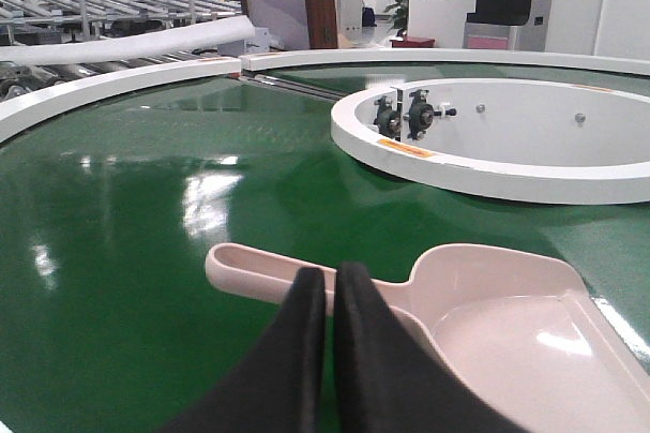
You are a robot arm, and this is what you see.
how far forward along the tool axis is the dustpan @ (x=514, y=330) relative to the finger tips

Approx. 211 mm.

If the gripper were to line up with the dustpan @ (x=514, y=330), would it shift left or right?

Right.

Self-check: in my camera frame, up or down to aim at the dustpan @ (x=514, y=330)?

Down.

